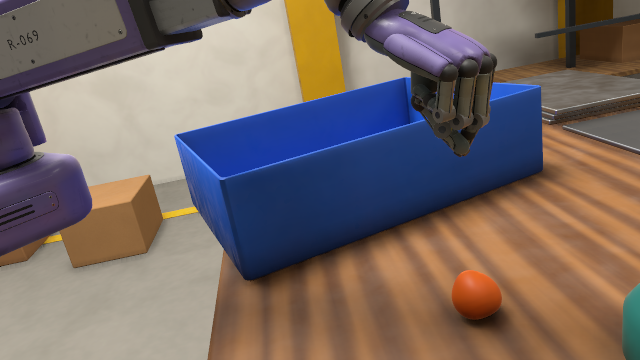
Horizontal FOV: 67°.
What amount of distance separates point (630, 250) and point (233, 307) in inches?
18.85

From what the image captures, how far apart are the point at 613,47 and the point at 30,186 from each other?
12.943 feet

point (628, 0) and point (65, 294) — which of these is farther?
point (628, 0)

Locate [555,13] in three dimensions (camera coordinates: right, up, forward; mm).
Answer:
(2123, 1501, 4363)

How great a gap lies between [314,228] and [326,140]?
0.45m

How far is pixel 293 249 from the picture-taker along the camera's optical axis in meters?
0.67

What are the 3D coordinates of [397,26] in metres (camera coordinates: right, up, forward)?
(0.065, 0.129, 0.406)

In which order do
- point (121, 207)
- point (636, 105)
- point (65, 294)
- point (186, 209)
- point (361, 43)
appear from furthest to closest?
point (361, 43), point (186, 209), point (121, 207), point (65, 294), point (636, 105)

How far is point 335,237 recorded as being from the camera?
0.69 metres

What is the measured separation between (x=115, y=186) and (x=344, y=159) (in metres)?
2.88

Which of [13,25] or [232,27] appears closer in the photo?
[13,25]

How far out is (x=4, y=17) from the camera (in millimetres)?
516

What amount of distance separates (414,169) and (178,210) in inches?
122.01

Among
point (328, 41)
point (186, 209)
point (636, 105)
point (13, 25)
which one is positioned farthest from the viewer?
point (328, 41)

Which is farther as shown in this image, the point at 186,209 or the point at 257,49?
the point at 257,49

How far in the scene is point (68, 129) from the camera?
4138mm

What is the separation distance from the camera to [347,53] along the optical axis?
4239 millimetres

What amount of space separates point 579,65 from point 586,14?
814 millimetres

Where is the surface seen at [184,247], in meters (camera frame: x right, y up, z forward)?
(-0.822, -0.410, 2.936)

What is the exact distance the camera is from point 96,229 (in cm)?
286.4

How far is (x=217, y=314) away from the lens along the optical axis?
1.947ft

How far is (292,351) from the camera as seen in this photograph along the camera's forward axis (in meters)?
0.50

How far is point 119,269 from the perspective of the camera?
2.80 metres
